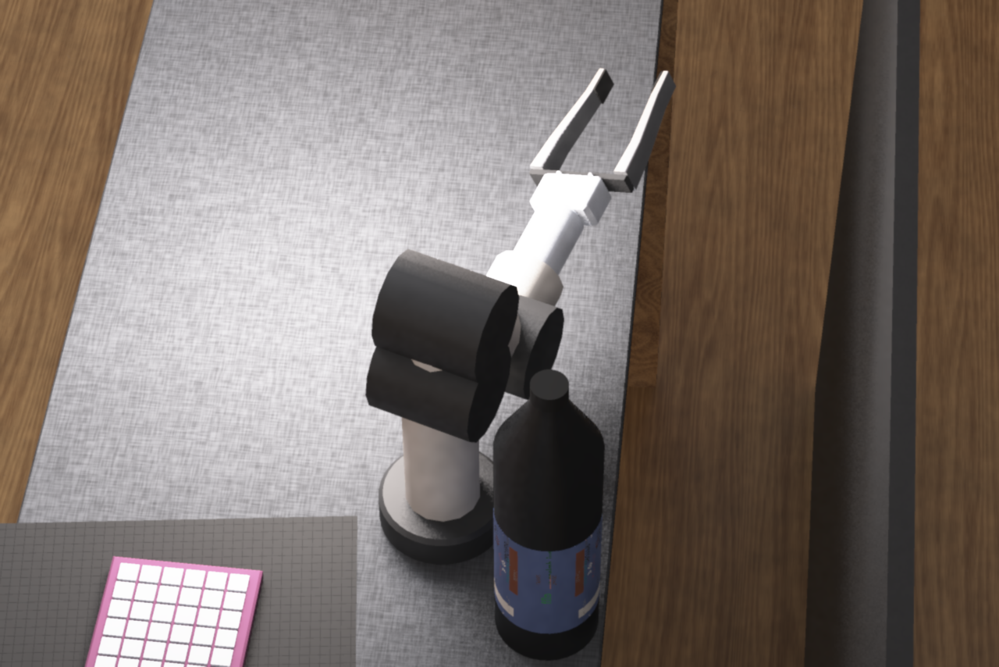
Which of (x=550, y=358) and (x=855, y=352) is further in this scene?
(x=855, y=352)

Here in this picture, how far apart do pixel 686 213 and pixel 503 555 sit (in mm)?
1678

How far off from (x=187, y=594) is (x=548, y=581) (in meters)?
0.323

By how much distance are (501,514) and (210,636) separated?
292mm

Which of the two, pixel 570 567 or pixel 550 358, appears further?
pixel 550 358

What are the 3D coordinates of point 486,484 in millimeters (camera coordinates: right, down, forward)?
(-11, 130, 2469)

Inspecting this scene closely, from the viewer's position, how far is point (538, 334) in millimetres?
2417

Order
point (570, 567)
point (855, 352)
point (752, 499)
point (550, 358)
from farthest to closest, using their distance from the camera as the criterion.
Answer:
point (752, 499)
point (855, 352)
point (550, 358)
point (570, 567)

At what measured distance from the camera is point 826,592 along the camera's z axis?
10.032 ft

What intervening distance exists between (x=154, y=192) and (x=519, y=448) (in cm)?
67.1

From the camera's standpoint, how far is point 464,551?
8.018 feet

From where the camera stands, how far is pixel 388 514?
2450mm

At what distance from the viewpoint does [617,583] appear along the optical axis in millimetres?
3535

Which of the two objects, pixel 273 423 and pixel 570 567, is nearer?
pixel 570 567

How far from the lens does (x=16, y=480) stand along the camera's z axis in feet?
11.951

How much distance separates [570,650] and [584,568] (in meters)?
0.110

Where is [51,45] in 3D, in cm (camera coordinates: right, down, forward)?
(-65.1, -41.7, 415.5)

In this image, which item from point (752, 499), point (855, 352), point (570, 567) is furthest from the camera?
point (752, 499)

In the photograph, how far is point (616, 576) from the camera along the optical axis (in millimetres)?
3541

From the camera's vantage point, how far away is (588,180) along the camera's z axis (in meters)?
2.526

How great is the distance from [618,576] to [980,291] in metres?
0.681

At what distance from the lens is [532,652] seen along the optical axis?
2.388 meters

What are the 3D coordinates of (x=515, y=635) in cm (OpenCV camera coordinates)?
(1.3, 25.1, 238.1)
